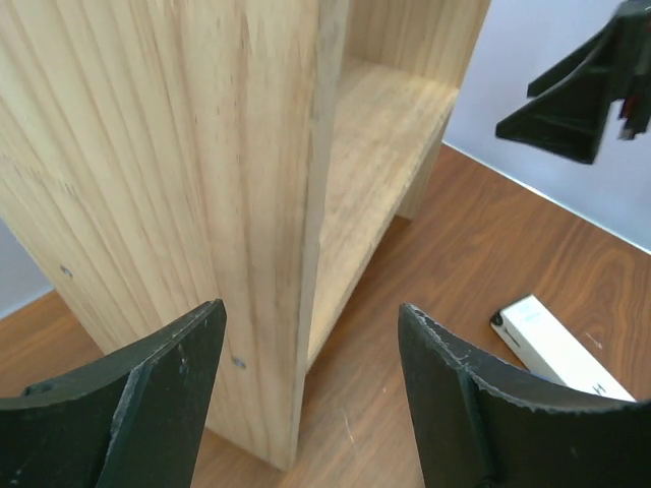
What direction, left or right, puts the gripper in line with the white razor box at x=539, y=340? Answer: Easy: right.
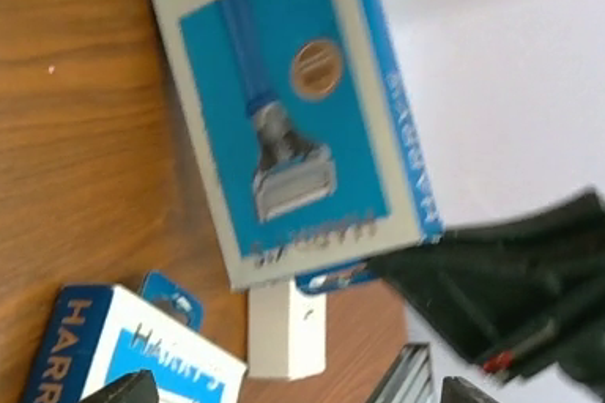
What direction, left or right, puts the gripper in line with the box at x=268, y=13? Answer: Easy: left.
